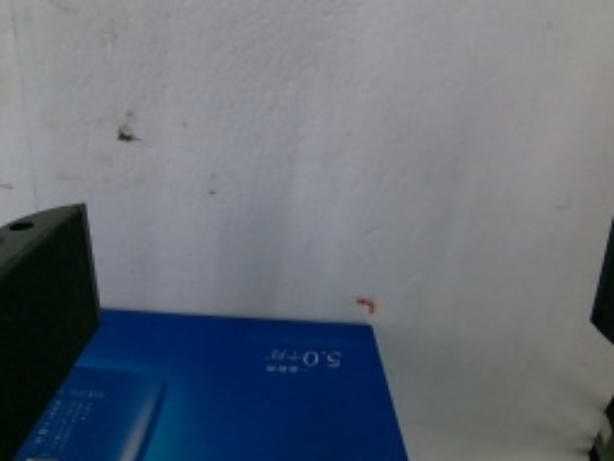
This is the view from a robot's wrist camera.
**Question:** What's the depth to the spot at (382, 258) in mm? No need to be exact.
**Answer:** 249 millimetres

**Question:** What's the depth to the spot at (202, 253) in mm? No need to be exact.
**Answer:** 241 millimetres

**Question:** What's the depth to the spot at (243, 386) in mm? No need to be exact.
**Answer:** 215 millimetres

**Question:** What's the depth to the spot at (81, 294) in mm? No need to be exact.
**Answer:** 93 millimetres

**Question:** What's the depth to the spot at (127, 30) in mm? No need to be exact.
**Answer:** 199 millimetres

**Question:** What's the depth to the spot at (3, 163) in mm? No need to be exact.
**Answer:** 218 millimetres

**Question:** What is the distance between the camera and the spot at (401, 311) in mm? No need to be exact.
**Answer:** 263 millimetres

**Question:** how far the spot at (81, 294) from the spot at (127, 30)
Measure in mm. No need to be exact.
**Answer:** 142 millimetres

